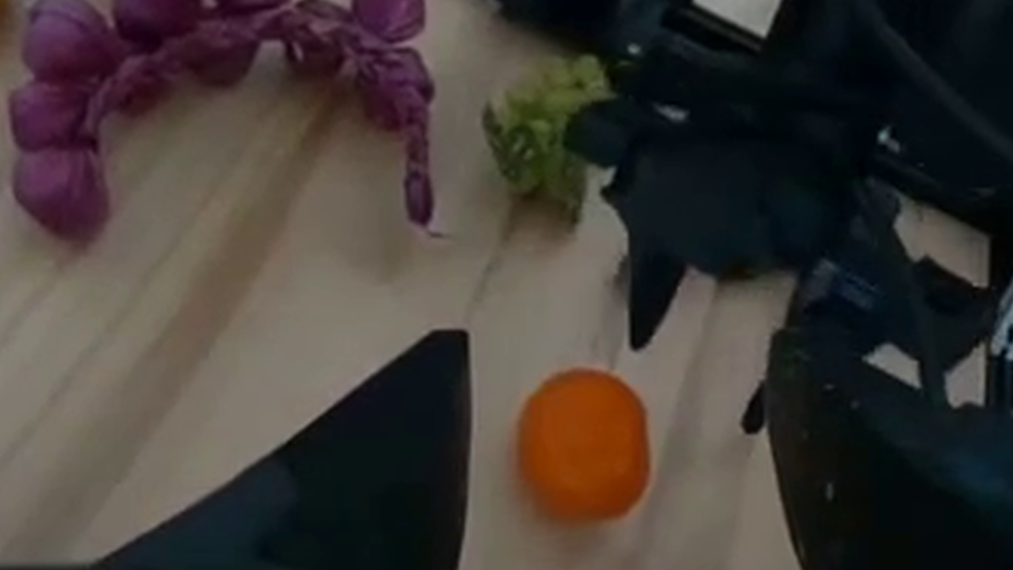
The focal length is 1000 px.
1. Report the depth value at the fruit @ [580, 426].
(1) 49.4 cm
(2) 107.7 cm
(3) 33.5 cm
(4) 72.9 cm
1
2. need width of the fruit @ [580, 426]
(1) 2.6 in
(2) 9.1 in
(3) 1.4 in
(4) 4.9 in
1
